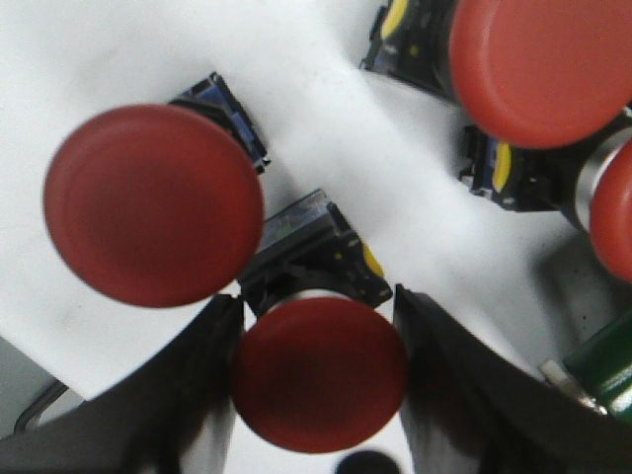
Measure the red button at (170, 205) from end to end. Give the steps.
True size ≈ 3.8 cm
Edge pixels: (44, 205), (262, 205)
Apparent size = 262 - 44 = 218 px
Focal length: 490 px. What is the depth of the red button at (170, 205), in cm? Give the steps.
Distance = focal length * true size / apparent size = 490 * 3.8 / 218 = 8.5 cm
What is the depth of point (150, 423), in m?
0.063
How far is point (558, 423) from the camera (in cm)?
6.2
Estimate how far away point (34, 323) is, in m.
0.173
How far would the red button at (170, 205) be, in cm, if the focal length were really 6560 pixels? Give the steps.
Distance = focal length * true size / apparent size = 6560 * 3.8 / 218 = 114.3 cm
